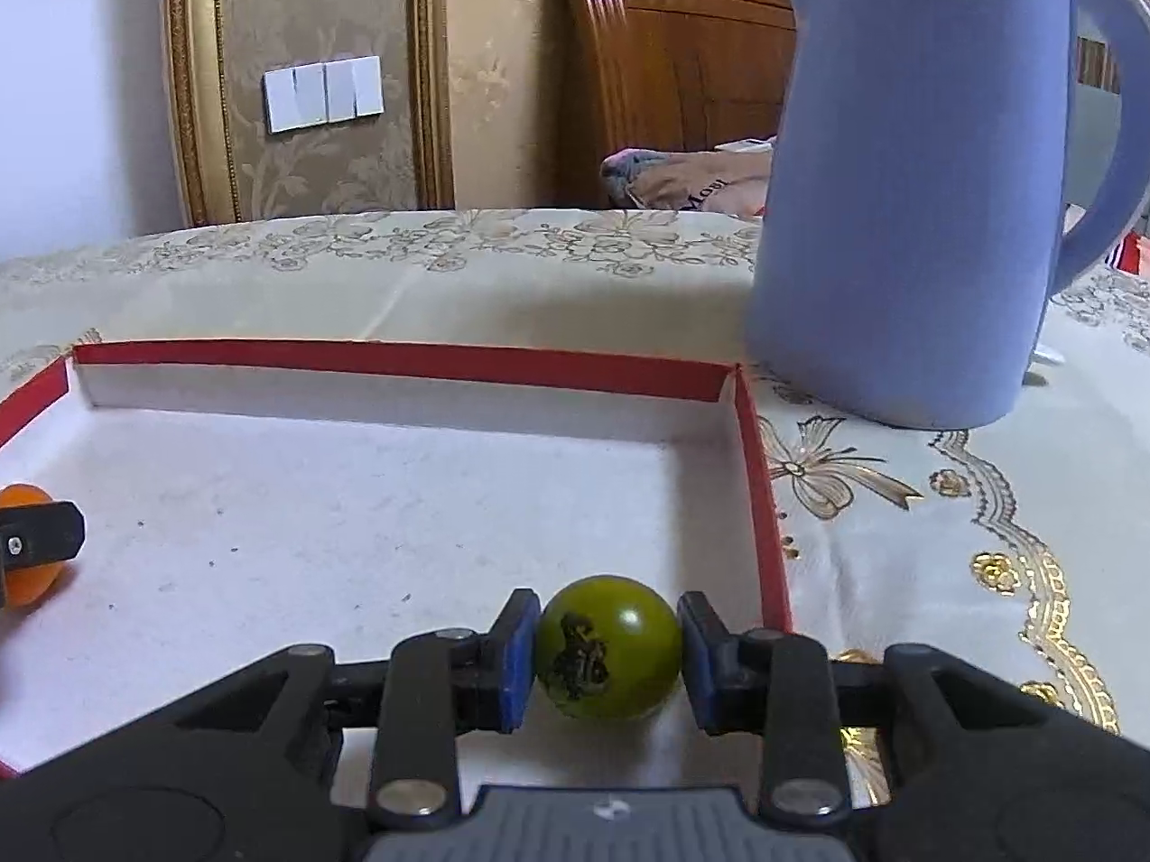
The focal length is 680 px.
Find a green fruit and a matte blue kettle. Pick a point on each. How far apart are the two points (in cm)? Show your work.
Green fruit: at (610, 640), depth ≈ 12.0 cm
Matte blue kettle: at (916, 249), depth ≈ 24.7 cm
Difference across the image ≈ 17.0 cm
Depth difference = 24.7 − 12.0 = 12.7 cm
Distance = √(difference across the image² + depth difference²) = √(17.0² + 12.7²) = 21.2 cm
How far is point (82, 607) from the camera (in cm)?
17.2
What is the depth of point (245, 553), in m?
0.20
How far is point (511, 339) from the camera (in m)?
0.33
